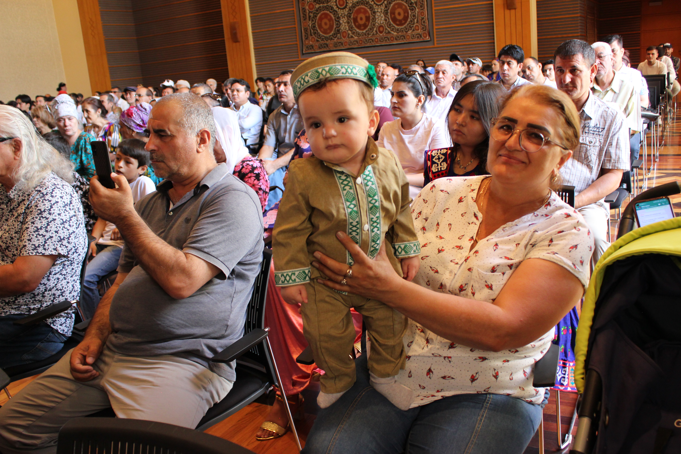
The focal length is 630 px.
I need to know if the gold sandal located at 278,427 is closer than 3 feet to the camera.
no
Okay, the smartphone in hand versus the baby's khaki trousers: which one's closer to the camera?
baby's khaki trousers
From where this photo was taken, how far away is the floral patterned blouse located at 483,284 (feet)?
4.3
How far does pixel 386,367 lie from the point of view of this shot (feet)?
4.4
